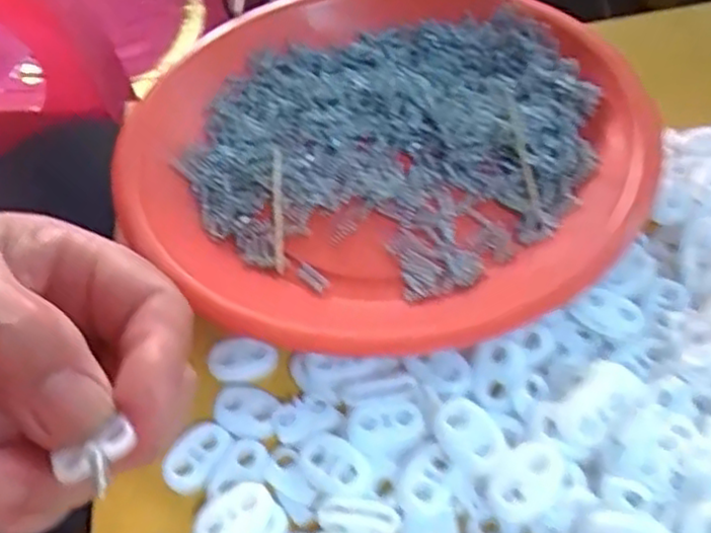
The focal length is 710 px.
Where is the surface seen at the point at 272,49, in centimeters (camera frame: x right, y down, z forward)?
(-3.7, -9.9, 31.9)

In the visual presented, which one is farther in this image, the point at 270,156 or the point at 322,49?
the point at 322,49

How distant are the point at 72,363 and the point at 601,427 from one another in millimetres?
132

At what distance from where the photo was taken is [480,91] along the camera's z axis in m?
0.291

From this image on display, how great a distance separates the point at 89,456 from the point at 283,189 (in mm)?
147

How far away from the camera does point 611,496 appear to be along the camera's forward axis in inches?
6.88

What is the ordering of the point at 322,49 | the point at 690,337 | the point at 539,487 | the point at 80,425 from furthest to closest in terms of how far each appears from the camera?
1. the point at 322,49
2. the point at 690,337
3. the point at 539,487
4. the point at 80,425

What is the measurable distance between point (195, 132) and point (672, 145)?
0.607 ft

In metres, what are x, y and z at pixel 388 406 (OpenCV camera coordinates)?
(0.009, 0.040, 0.202)

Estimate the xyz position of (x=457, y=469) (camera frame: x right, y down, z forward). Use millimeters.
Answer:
(27, 54, 191)

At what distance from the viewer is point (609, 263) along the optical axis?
0.743 feet

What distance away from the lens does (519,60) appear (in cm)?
29.2

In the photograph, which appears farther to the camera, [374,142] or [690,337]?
[374,142]

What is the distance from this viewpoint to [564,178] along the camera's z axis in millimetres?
257

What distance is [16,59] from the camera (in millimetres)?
769

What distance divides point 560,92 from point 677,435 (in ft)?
0.472

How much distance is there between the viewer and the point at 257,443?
209 millimetres

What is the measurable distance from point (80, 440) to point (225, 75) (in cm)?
19.8

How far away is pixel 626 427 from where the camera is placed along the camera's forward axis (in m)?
0.182

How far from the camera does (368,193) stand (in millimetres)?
271

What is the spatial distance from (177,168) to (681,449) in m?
0.200

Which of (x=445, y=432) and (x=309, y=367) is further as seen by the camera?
(x=309, y=367)

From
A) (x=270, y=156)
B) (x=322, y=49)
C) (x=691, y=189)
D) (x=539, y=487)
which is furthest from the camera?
(x=322, y=49)
